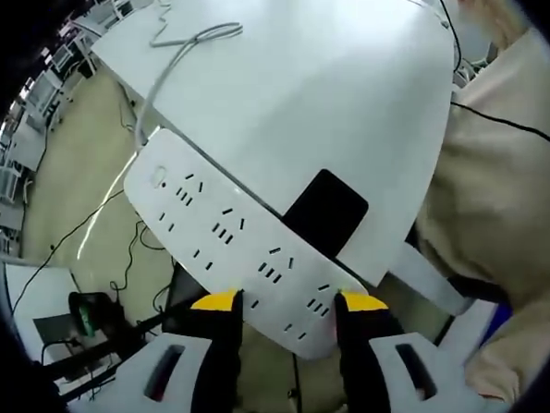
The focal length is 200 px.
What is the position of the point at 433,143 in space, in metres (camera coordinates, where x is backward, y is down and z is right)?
(-0.160, -0.073, 0.182)

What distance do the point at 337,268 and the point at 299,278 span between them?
2.8 centimetres

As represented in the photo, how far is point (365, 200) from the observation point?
0.483 feet

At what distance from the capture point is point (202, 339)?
58mm

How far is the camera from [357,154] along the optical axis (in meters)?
0.155

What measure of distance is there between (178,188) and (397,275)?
285mm

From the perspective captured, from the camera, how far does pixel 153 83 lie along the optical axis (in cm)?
17.6

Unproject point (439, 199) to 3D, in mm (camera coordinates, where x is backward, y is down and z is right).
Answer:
(-239, -11, 275)

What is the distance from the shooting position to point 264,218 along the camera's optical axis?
0.431 feet

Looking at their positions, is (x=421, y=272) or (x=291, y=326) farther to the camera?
(x=421, y=272)

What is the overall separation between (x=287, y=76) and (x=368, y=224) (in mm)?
170

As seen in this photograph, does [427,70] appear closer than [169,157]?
No

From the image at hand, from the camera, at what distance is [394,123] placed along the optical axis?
0.537 feet

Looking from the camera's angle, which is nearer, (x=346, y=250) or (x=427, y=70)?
(x=346, y=250)

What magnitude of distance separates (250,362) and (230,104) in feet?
3.599

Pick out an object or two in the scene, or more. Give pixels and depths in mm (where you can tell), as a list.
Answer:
- black mounting bracket [324, 212]: 144 mm
- black stand [88, 314]
- white power strip [226, 232]: 130 mm

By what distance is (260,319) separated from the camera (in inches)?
4.74

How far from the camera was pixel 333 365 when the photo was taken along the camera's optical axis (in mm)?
731
